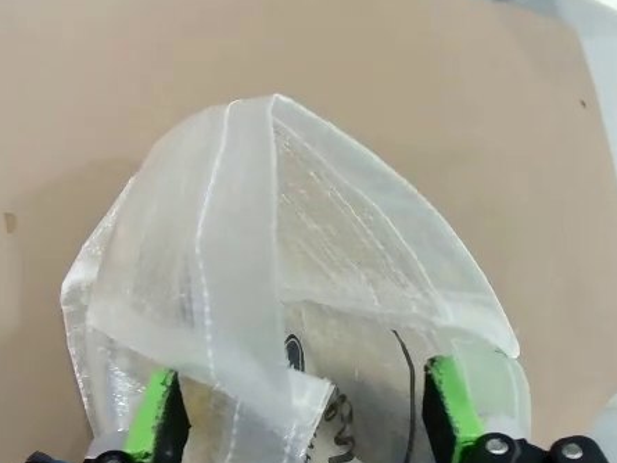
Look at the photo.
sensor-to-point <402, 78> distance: 0.472 metres
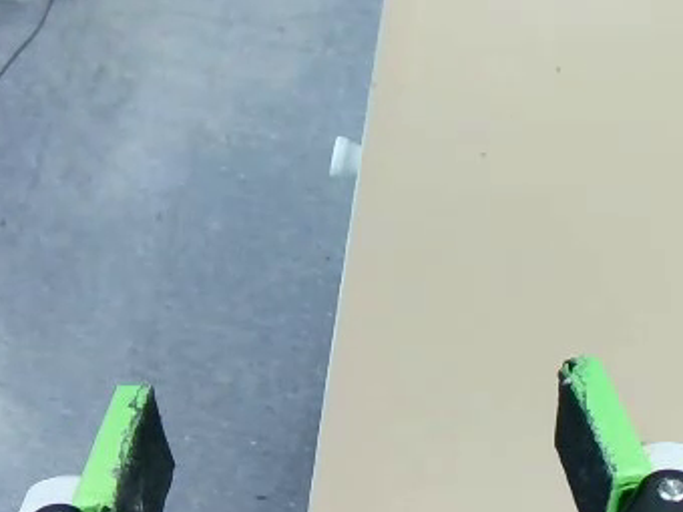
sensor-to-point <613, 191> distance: 0.468 metres
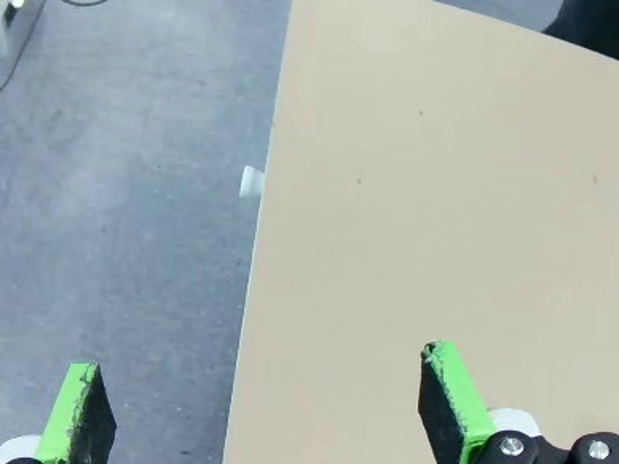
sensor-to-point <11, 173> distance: 1.431 metres
